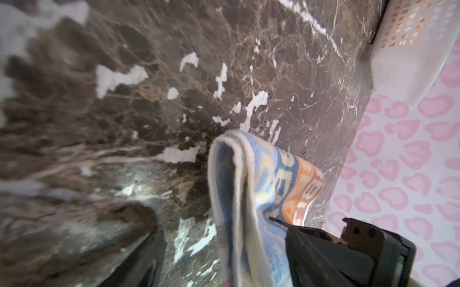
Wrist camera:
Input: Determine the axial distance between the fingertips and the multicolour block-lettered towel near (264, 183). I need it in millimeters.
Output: About 37 mm.
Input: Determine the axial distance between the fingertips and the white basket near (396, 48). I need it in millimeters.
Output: About 275 mm.
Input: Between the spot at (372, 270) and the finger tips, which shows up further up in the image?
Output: In the image, the finger tips appear further up.
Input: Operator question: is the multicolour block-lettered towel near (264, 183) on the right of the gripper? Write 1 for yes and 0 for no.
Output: 1
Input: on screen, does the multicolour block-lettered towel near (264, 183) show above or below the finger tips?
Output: The multicolour block-lettered towel near (264, 183) appears above the finger tips in the 2D image.
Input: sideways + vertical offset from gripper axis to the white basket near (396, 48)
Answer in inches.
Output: Move the gripper 12.8 in to the right and 4.0 in up.
